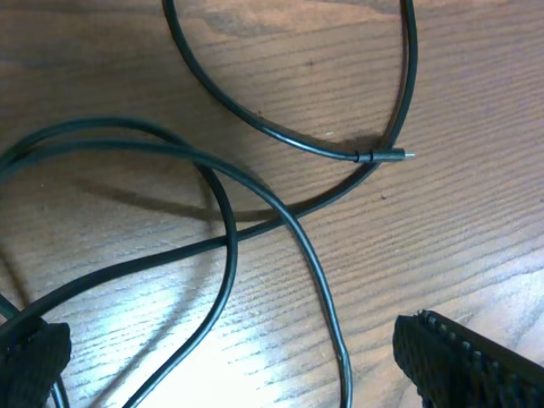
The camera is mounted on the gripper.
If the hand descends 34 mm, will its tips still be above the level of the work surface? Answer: Yes
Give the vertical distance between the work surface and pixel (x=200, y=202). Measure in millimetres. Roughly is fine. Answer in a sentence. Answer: It's 0 mm up.
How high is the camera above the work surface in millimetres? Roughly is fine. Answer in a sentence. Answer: The camera is at 162 mm.
